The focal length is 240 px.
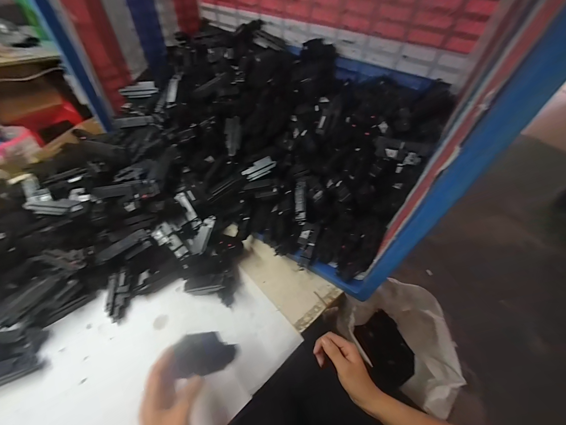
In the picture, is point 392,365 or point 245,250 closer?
point 245,250

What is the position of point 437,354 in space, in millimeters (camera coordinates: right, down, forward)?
(399, 369, 614)

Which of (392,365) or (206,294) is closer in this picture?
(206,294)

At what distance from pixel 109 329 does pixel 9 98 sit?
1.94 meters

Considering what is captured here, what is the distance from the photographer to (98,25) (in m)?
0.55

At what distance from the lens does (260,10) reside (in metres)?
0.63

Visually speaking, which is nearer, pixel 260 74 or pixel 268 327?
pixel 268 327

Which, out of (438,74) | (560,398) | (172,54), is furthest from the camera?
(560,398)

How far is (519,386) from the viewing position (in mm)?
861

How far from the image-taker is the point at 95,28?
0.55 meters

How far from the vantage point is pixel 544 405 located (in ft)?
2.64

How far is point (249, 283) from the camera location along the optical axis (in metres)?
0.49

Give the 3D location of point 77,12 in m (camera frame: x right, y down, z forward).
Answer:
(-0.446, -0.432, 0.517)

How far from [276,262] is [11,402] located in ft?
1.53

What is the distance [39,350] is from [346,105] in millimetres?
741

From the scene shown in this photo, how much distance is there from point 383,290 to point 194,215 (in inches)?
22.72

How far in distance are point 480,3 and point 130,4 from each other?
2.445 ft

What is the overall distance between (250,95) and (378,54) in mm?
310

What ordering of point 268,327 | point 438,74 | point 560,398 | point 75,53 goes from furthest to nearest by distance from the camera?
1. point 560,398
2. point 75,53
3. point 438,74
4. point 268,327

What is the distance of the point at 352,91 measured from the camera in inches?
21.39

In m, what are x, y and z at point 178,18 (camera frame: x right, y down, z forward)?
(-0.305, -0.562, 0.695)

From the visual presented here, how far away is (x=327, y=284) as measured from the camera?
1.647 ft

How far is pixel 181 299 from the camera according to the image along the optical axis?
18.23 inches
